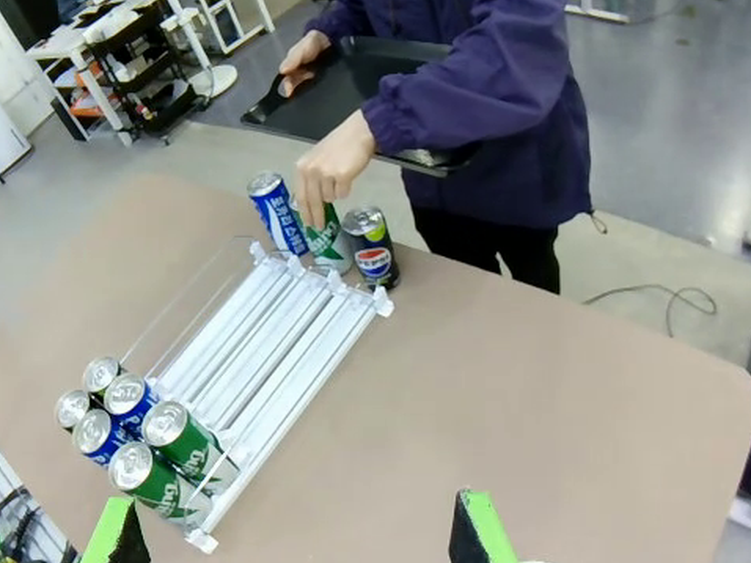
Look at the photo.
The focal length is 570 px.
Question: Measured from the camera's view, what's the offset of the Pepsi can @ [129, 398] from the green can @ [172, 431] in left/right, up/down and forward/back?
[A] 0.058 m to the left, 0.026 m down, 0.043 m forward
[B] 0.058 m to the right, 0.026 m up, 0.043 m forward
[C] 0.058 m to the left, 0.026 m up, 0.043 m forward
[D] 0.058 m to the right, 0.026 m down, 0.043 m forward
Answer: C

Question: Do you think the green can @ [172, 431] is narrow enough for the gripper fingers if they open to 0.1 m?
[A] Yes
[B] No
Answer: A

